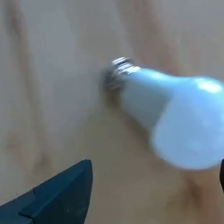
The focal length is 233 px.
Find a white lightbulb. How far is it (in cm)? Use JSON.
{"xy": [182, 117], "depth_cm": 12.7}
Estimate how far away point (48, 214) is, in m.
0.066
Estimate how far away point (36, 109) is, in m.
0.172
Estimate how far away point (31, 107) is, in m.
0.172
